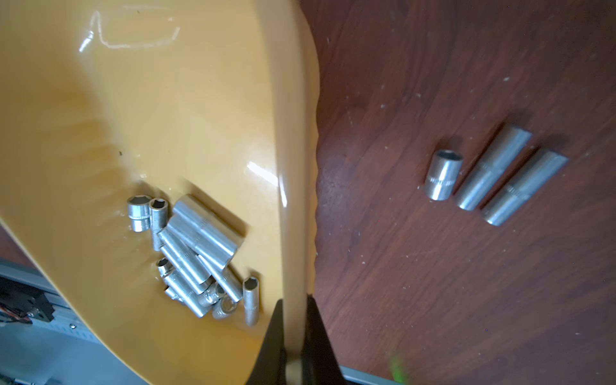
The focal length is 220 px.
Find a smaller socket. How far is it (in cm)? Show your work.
Position in the image: (138, 202)
Opposite edges: (139, 194), (139, 232)
Span in pixels = 232 - 194 = 38 px
Physical span ≈ 3.1 cm
Distance from the camera = focal length * physical span / span in pixels = 220 * 3.1 / 38 = 17.9 cm
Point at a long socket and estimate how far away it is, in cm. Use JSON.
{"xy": [512, 138], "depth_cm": 10.9}
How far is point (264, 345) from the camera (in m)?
0.068
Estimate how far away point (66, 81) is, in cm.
12.8
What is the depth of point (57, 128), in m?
0.133
